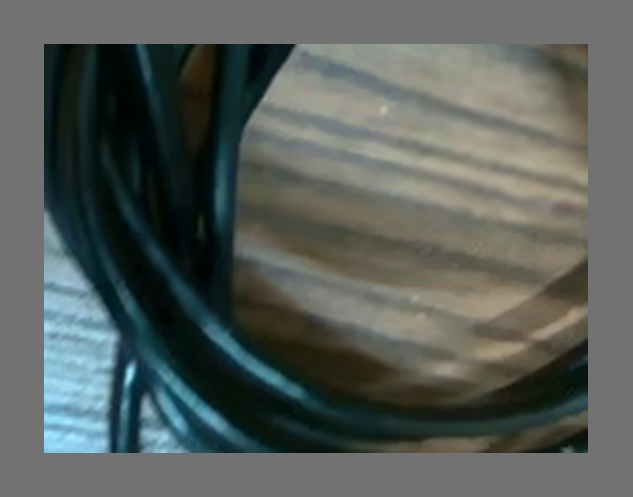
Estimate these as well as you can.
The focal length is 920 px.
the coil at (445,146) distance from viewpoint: 132 millimetres
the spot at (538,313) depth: 147 millimetres
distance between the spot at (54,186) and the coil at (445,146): 56 millimetres
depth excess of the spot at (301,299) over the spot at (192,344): 20 millimetres
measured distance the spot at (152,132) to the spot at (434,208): 49 millimetres
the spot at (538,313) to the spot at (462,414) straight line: 23 millimetres
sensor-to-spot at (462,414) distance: 135 millimetres
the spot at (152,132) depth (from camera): 103 millimetres
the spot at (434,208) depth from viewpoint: 136 millimetres
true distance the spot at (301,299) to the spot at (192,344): 25 millimetres
